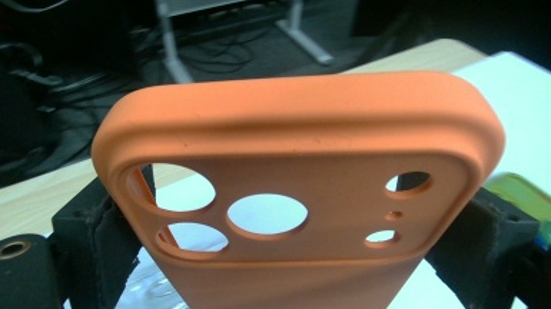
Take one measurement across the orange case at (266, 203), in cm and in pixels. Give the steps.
Real size ≈ 6.9 cm
Edge pixels: (121, 210), (476, 193)
Size in the image = √((476 - 121)² + (210 - 193)²) = 355 px
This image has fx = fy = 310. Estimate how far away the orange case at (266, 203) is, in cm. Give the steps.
Depth = focal length · real size / size in the image = 310 · 6.9 / 355 = 6.0 cm
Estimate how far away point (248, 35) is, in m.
1.88
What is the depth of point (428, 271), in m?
0.27
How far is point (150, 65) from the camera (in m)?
1.65
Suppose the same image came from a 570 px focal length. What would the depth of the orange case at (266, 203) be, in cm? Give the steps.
Depth = focal length · real size / size in the image = 570 · 6.9 / 355 = 11.1 cm
